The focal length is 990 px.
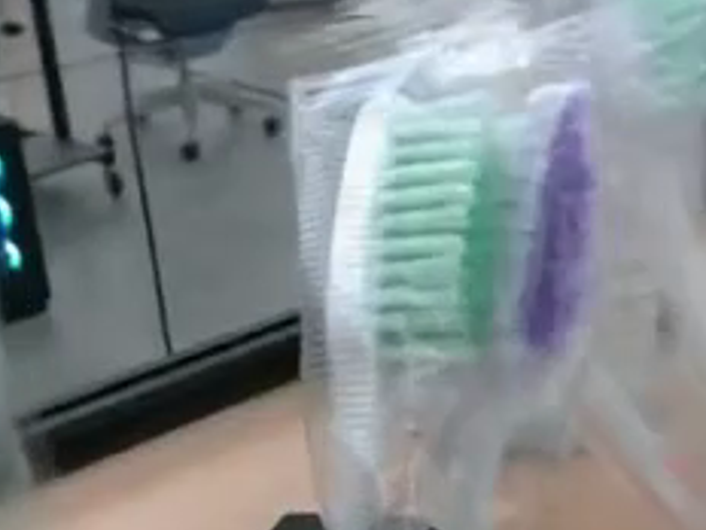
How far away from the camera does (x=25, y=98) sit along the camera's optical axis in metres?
3.389

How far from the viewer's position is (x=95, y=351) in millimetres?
2145

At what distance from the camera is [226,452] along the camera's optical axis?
1.057 feet

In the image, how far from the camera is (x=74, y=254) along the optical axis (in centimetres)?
264.7

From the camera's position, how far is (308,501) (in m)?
0.298

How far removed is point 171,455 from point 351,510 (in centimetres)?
23.9

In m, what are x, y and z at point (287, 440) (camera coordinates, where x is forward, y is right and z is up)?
(0.328, -0.022, -0.059)

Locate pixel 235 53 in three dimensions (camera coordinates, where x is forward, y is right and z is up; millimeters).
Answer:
(3992, -475, 828)

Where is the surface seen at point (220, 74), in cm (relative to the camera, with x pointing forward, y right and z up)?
(391.8, -52.7, 73.4)

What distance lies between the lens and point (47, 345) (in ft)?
7.172

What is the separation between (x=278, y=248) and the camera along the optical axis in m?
2.625

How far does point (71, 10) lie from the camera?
3.630m

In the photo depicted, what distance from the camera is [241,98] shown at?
3.868m
